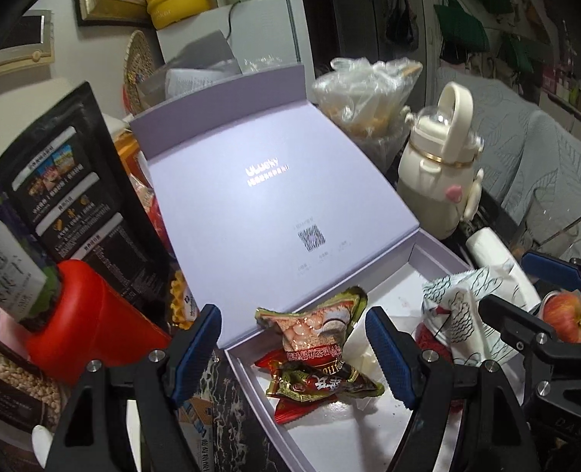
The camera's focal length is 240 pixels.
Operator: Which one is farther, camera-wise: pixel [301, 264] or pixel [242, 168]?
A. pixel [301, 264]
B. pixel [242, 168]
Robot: B
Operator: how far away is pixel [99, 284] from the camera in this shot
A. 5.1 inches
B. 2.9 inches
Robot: A
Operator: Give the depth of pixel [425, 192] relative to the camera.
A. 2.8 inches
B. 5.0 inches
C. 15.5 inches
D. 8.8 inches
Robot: D
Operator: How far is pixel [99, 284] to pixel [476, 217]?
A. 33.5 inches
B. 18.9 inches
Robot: B
